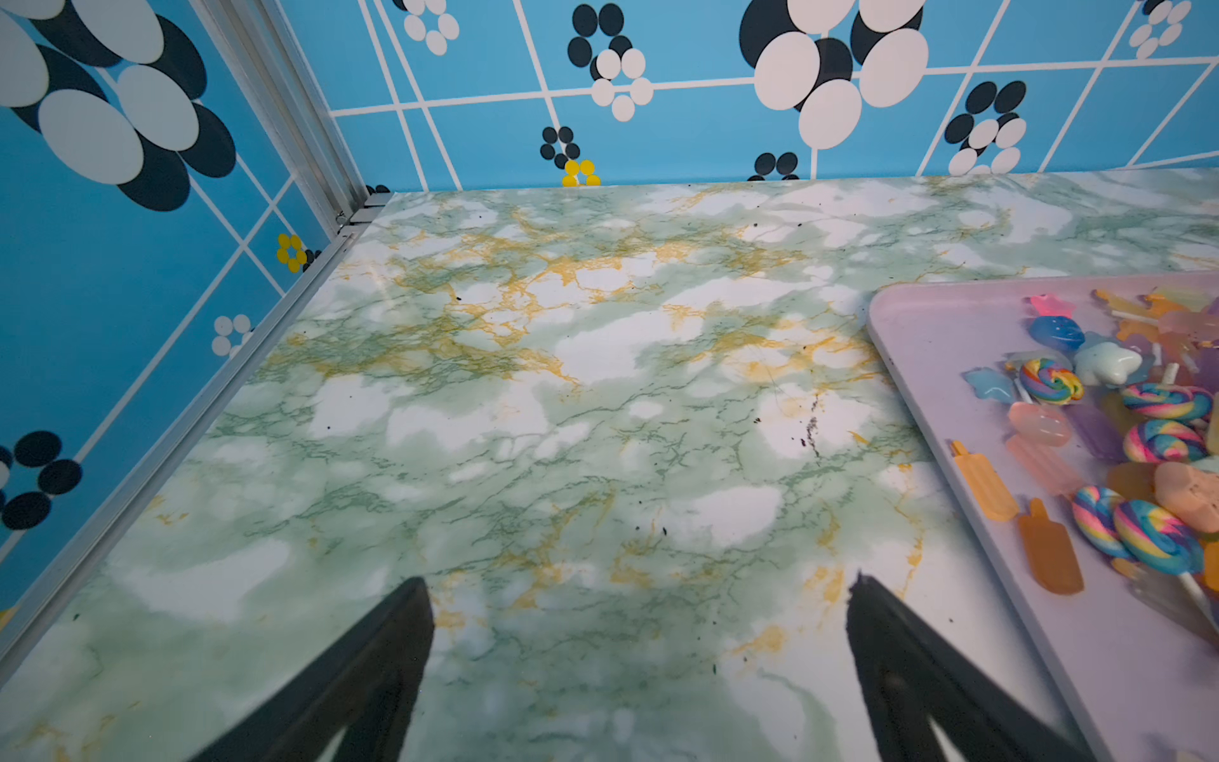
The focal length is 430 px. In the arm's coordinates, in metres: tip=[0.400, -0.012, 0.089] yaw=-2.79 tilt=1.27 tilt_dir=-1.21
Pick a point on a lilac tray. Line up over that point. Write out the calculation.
Lilac tray: pixel (1136, 673)
Spot straight below the gripper: (637, 685)
Error right in the picture ~ 0.172 m
Error up in the picture ~ 0.001 m
Picture right, in the arm's axes = (cos(yaw), sin(yaw)) = (cos(-2.79), sin(-2.79)) = (-0.939, -0.344)
Picture up, in the arm's axes = (-sin(yaw), cos(yaw)) = (0.344, -0.939)
Move = error right * picture right + error up * picture up = 0.172 * (-0.939, -0.344) + 0.001 * (0.344, -0.939) = (-0.161, -0.060) m
New position = tip + move = (0.400, -0.012) + (-0.161, -0.060) = (0.239, -0.072) m
Distance to move = sqrt((-0.161)**2 + (-0.060)**2) = 0.172 m
Already lined up (within 0.02 m)? 0.172 >= 0.02, so no
